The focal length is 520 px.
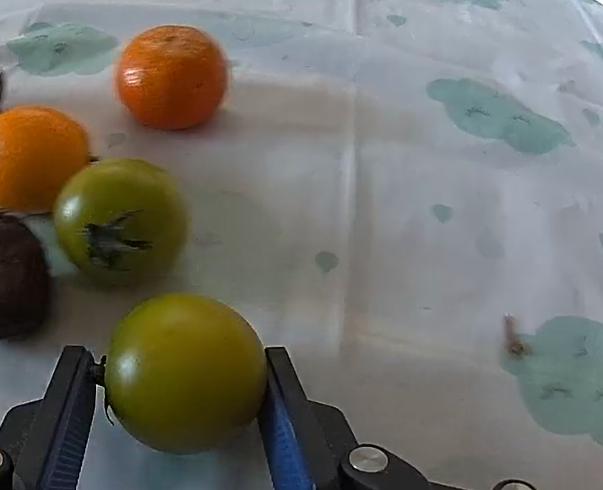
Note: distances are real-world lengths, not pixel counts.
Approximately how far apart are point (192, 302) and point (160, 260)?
0.029 meters

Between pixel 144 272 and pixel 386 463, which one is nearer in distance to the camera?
pixel 386 463

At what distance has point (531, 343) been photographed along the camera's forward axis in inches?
5.88

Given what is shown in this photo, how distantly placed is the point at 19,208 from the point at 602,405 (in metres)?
0.193

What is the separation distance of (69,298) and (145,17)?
6.48 inches

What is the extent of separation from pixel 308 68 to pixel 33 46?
132mm

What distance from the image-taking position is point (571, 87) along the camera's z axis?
0.812 ft

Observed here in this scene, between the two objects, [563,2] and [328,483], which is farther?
[563,2]

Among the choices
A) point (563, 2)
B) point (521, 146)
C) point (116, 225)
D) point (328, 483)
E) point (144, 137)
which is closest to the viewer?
point (328, 483)

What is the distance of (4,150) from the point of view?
13.4 centimetres

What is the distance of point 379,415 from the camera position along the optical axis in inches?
5.13

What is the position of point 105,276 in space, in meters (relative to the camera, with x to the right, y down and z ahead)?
(-0.051, 0.008, 0.128)

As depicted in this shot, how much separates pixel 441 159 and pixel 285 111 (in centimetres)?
6.3

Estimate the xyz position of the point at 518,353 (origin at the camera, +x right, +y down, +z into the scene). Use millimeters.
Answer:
(67, 32, 147)

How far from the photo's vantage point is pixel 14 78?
0.646ft

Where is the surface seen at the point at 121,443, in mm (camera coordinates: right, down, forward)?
(-42, 49, 115)

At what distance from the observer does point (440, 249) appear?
0.167m

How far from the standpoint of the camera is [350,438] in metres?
0.091

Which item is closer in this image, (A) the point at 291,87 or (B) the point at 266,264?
(B) the point at 266,264

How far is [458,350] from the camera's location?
145 mm

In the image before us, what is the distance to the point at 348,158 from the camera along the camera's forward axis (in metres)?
0.187

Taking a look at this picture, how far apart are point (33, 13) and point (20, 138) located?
0.478 feet

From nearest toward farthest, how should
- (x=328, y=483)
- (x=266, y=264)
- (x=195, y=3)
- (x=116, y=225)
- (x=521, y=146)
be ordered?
1. (x=328, y=483)
2. (x=116, y=225)
3. (x=266, y=264)
4. (x=521, y=146)
5. (x=195, y=3)
